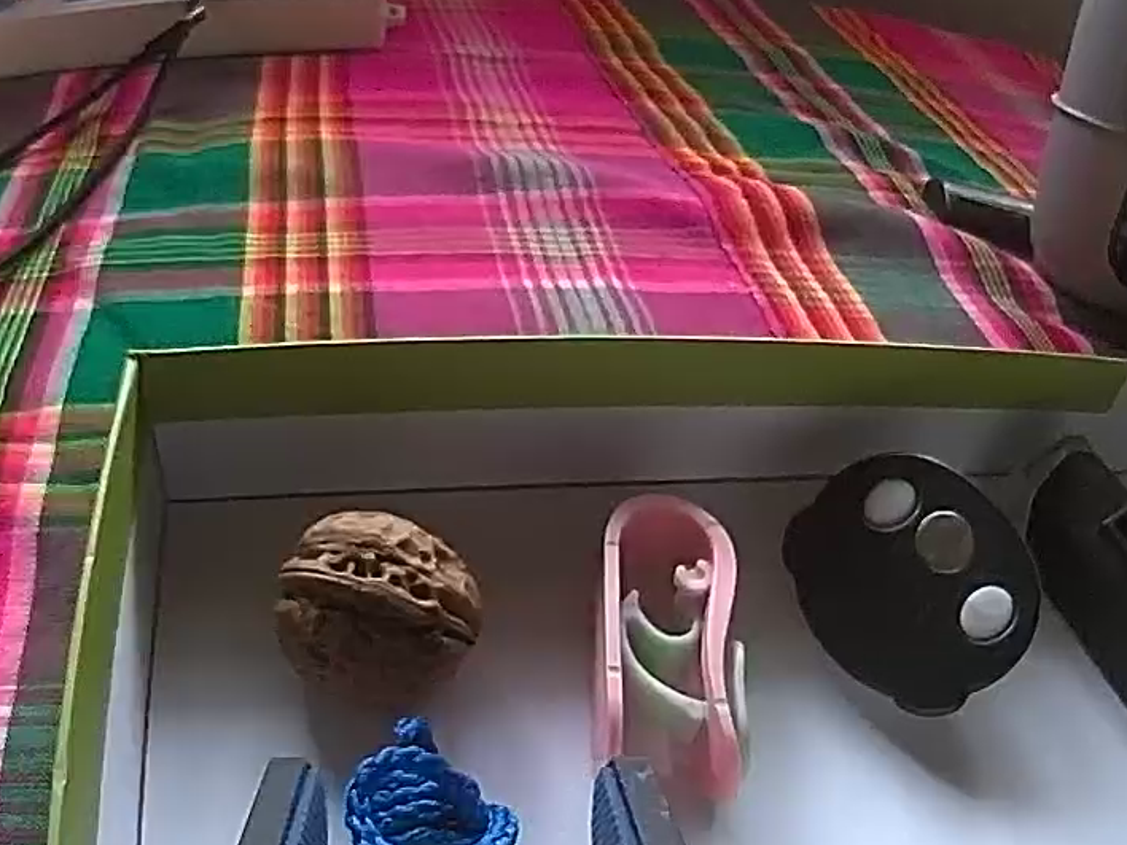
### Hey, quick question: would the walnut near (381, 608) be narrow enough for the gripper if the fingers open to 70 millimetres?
yes

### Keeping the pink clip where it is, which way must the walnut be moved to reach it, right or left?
right

